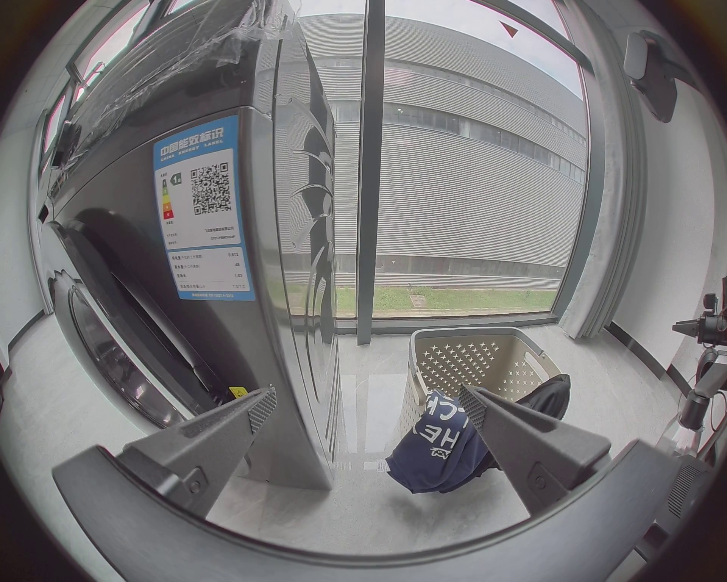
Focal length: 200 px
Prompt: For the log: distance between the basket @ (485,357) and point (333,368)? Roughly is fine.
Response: 19 in

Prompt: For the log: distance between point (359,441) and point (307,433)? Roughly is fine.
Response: 18 in

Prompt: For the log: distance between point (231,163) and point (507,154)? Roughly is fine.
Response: 47 in

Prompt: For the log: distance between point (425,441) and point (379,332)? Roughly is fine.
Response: 30 in

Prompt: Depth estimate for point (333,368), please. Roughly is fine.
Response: 18 in

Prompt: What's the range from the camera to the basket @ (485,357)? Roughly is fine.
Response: 22 in

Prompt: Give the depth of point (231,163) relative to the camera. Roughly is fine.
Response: 3 in

